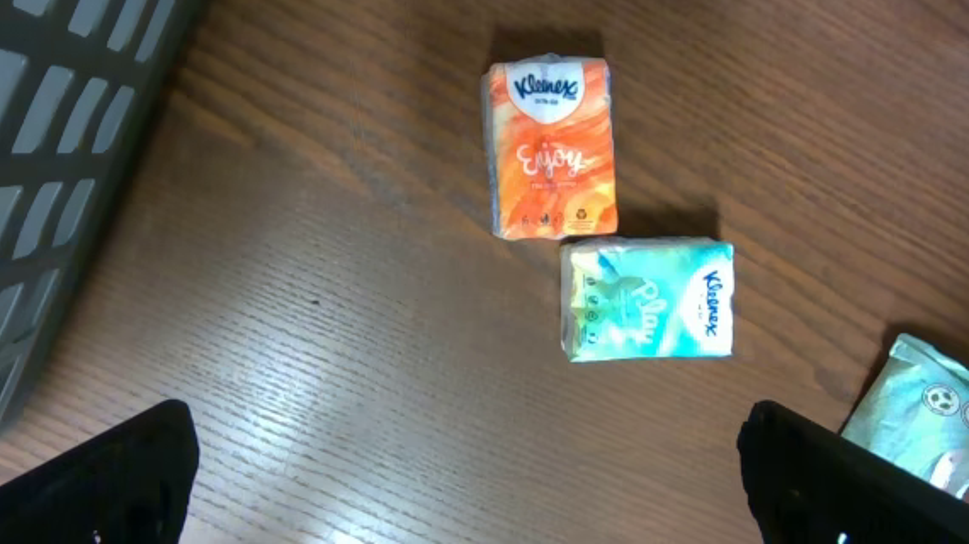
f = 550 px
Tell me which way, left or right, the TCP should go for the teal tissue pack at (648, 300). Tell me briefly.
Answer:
I'd say right.
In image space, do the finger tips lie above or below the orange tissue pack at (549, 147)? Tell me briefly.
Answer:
The finger tips appear below the orange tissue pack at (549, 147) in the image.
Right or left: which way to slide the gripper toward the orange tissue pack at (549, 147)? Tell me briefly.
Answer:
Easy: right.
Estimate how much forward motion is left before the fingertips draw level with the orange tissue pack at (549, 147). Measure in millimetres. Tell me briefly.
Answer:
About 154 mm along the axis.
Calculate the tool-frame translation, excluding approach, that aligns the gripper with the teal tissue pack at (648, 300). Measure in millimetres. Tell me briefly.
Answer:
Go 81 mm right and 56 mm down.
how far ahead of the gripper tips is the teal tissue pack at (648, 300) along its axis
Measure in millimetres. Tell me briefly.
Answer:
Around 132 mm forward.
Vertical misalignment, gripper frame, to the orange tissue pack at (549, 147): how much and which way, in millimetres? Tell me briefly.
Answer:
5 mm up.
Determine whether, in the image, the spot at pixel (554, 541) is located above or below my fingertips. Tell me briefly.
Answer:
In the image, the spot at pixel (554, 541) is below the fingertips.
